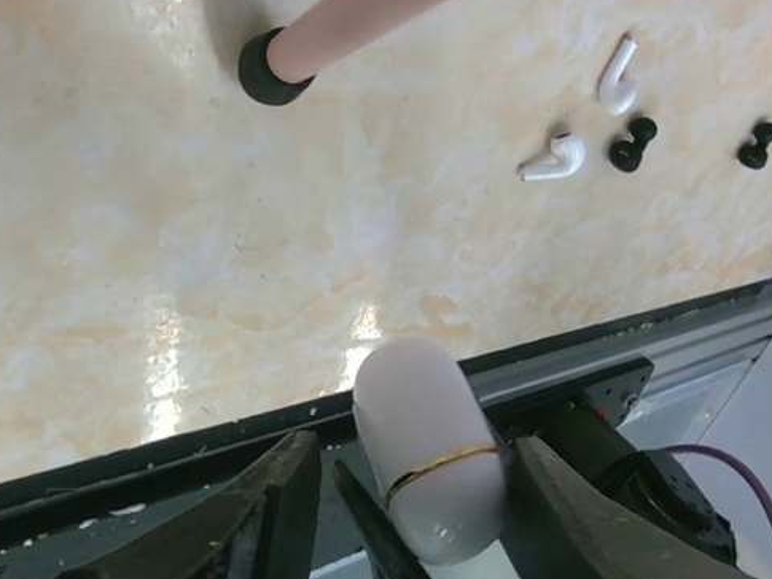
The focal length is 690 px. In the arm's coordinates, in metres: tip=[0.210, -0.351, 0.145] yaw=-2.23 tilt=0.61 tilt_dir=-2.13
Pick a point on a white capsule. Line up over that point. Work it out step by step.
White capsule: pixel (430, 441)
Spot straight below the gripper: (181, 181)
Offset right in the picture ≈ -0.002 m
Offset up in the picture ≈ 0.015 m, after correcting for the viewing angle (in raw pixels, the point is below the landing spot)
Picture right, in the arm's axes = (cos(yaw), sin(yaw)) = (cos(-2.23), sin(-2.23)) = (-0.612, -0.790)
Picture up, in the arm's axes = (-sin(yaw), cos(yaw)) = (0.790, -0.612)
Move = offset right · picture right + offset up · picture up = -0.002 · (-0.612, -0.790) + 0.015 · (0.790, -0.612) = (0.013, -0.008) m
New position = tip + move = (0.210, -0.351) + (0.013, -0.008) = (0.223, -0.359) m
Distance to move = √(0.013² + (-0.008)²) = 0.015 m
Lined up before the move (within 0.02 m)? 0.015 < 0.02, so yes
